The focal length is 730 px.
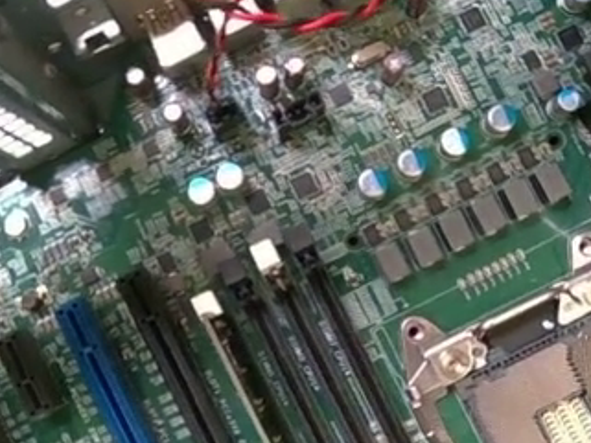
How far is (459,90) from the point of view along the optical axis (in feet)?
0.728

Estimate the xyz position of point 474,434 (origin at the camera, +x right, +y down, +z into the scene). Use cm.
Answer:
(5.3, 6.3, 21.0)

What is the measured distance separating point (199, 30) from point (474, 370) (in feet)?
0.416

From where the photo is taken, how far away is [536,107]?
0.724 ft

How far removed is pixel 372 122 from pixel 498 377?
0.277ft

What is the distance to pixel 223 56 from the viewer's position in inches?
8.80

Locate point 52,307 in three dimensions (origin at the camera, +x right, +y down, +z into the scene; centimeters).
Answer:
(-7.4, 2.6, 21.7)

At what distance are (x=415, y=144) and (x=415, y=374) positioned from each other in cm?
6.8

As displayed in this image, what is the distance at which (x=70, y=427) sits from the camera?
0.213m

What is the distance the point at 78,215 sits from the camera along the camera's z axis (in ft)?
0.723

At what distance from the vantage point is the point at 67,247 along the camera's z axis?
0.219m

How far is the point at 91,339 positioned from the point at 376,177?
94 mm

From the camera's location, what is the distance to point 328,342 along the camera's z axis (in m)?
0.214

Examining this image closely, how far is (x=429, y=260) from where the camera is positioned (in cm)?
21.0

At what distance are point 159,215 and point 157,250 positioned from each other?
0.011 meters

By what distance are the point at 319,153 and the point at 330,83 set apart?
0.070ft

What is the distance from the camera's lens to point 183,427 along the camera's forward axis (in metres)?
0.212

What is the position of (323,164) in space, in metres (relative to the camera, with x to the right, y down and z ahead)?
(0.008, -0.017, 0.220)
